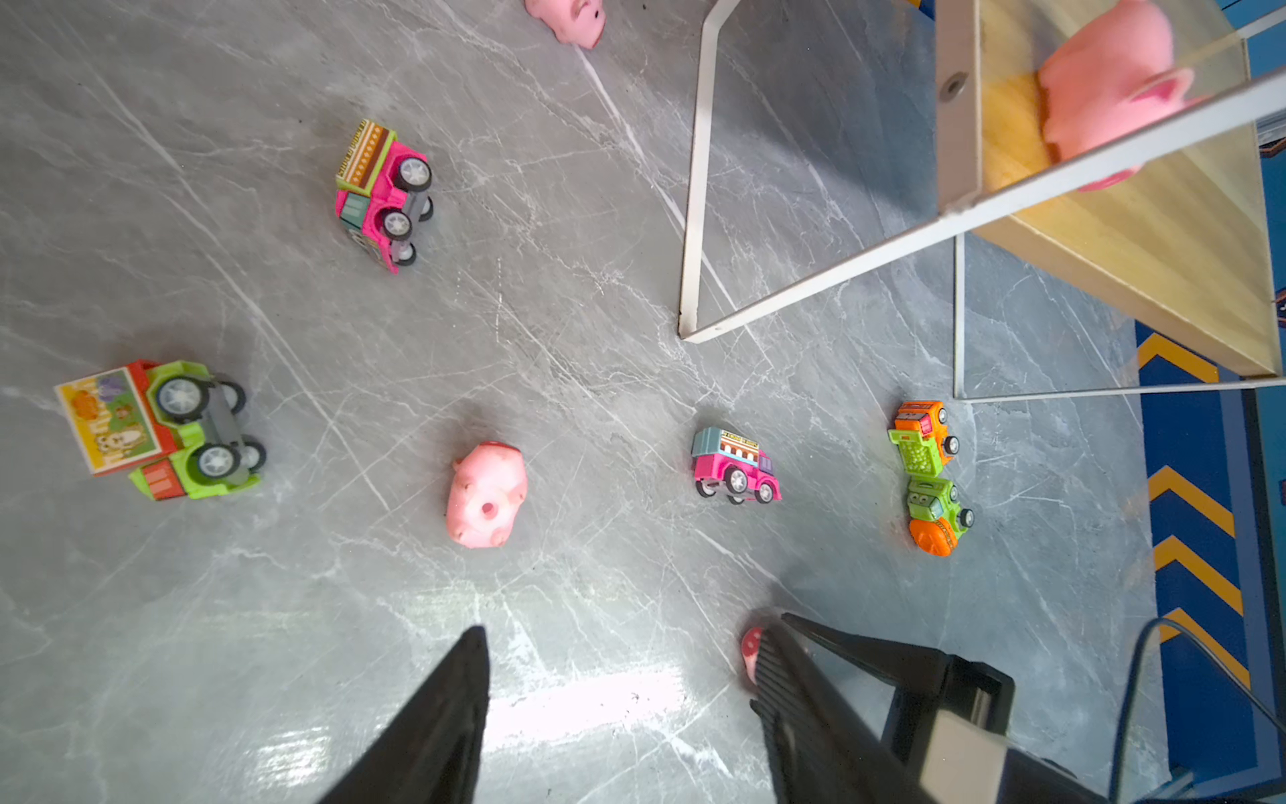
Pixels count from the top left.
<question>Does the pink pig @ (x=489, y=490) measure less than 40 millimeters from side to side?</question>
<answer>yes</answer>
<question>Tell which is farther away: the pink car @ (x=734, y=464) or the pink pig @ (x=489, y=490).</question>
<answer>pink car</answer>
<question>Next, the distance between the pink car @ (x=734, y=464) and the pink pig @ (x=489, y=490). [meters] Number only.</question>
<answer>0.131</answer>
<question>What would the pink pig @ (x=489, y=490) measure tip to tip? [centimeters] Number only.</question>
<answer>4.3</answer>
